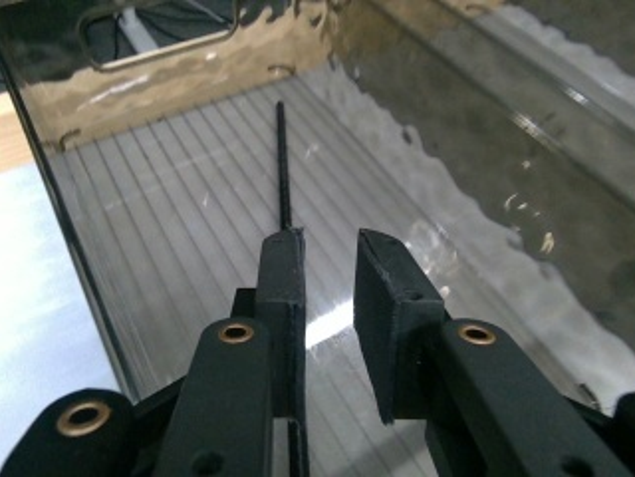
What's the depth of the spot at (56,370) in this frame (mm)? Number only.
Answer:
166
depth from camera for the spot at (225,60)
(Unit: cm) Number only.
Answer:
25.4
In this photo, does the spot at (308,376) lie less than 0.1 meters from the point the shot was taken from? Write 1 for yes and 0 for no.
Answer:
0
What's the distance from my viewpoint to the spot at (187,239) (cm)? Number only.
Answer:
20.4
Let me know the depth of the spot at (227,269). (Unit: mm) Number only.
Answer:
197
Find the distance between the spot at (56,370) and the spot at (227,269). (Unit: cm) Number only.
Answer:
8.0
